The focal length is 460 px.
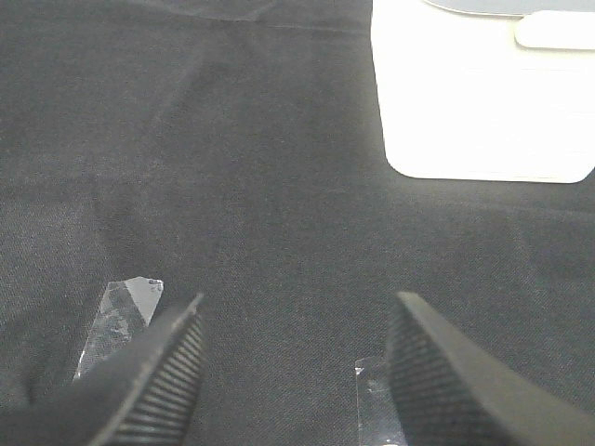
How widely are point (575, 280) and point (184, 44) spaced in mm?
535

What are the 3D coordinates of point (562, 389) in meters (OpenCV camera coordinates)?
(0.199, 0.137, 0.353)

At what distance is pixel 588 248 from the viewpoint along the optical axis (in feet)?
1.433

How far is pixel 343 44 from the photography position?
0.645 meters

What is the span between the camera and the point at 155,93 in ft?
1.840

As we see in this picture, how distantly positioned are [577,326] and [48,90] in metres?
0.600

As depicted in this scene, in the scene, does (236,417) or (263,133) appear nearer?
(236,417)

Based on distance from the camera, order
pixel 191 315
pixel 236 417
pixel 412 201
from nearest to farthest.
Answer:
1. pixel 191 315
2. pixel 236 417
3. pixel 412 201

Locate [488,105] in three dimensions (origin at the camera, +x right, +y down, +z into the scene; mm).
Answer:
(165, -88, 405)

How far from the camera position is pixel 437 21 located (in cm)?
35.3

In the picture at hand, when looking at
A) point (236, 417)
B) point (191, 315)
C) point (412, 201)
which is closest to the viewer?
point (191, 315)

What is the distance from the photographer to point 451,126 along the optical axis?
0.429 m

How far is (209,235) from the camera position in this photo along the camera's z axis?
43.0 cm

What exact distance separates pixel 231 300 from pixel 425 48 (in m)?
0.258

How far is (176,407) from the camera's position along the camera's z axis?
3.73 inches

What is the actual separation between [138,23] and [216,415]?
54.6 centimetres

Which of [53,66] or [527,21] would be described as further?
[53,66]

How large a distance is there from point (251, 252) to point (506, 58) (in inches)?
10.34

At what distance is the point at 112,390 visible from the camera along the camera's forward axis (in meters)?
0.076

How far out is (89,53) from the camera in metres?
0.607

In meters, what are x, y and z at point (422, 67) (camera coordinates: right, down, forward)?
(0.103, -0.116, 0.387)

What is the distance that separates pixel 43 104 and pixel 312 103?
1.021ft

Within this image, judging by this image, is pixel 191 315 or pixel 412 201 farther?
pixel 412 201
